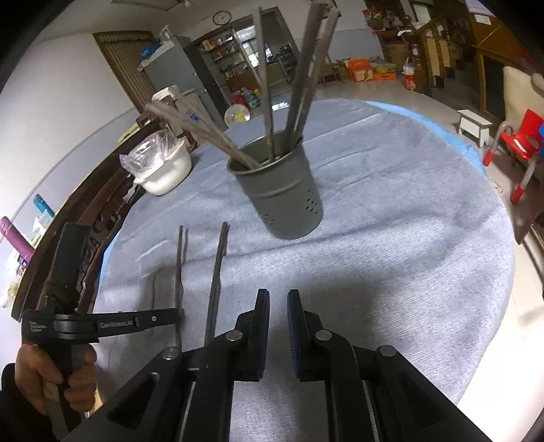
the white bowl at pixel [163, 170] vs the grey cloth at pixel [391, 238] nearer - the grey cloth
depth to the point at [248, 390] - 151 millimeters
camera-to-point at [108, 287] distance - 346 millimeters
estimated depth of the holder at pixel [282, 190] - 190 millimeters
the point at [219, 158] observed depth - 510 millimeters
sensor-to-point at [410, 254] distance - 170 millimeters
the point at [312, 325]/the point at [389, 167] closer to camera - the point at [312, 325]
